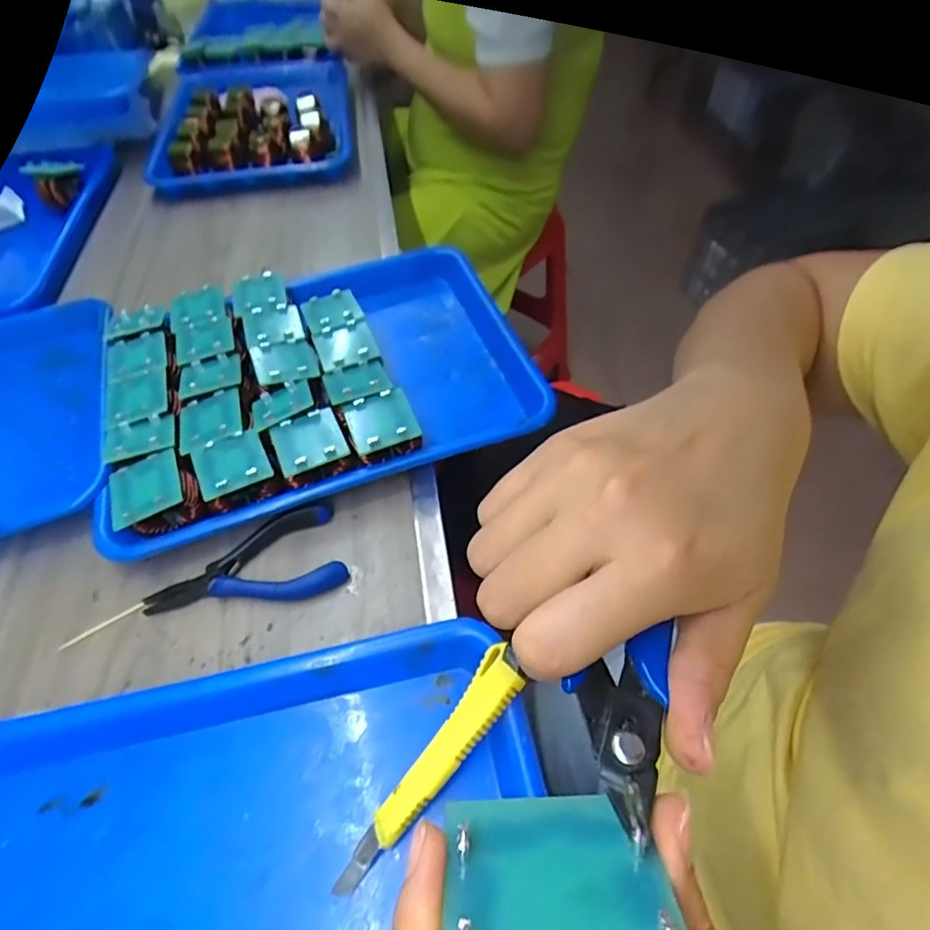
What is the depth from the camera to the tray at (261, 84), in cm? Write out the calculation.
Edge pixels: (154, 139), (355, 118)
True span parallel to the image plane ≈ 29.0 cm
Apparent span = √((355 − 154)² + (139 − 118)²) = 202 px
Focal length ≈ 540 px
Depth = focal length × true span / apparent span = 540 × 29.0 / 202 = 77.5 cm
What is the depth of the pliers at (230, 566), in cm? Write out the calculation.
Edge pixels: (149, 615), (339, 562)
True span parallel to the image plane ≈ 13.0 cm
Apparent span = √((339 − 149)² + (615 − 562)²) = 197 px
Depth = focal length × true span / apparent span = 540 × 13.0 / 197 = 35.6 cm
